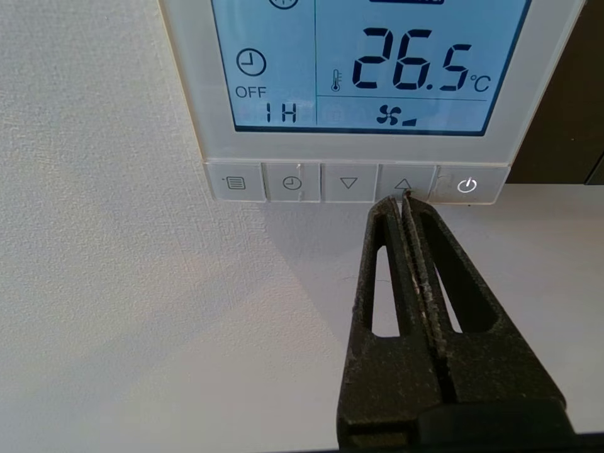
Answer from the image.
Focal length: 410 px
> From the camera, how far is the up-arrow button seen at column 402, row 184 in centimeters? A rough figure will do.
11 cm
> What distance is there between the up-arrow button seen at column 402, row 184 and the surface at column 199, row 185 in centimeters? A rough figure will do.
7 cm
> Looking at this photo, would you say the surface at column 345, row 29 is nearer to the camera than the surface at column 199, row 185? Return a boolean.
True
> depth of the surface at column 110, row 38
(Unit: centimeters) A rough figure will do.
11 cm
